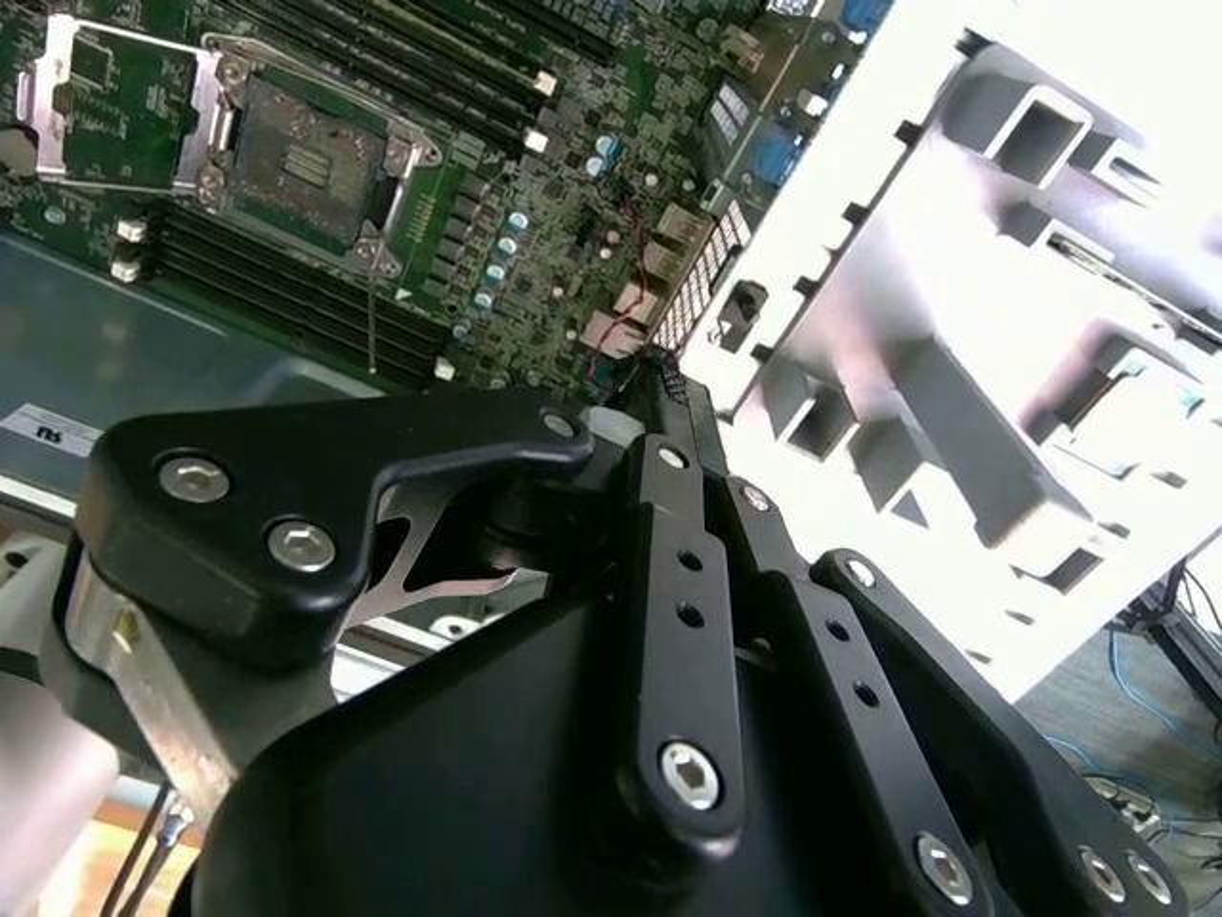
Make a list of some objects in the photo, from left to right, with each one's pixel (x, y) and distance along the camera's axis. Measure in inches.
black cable: [161, 854]; 19.8 in
green computer motherboard: [400, 193]; 12.8 in

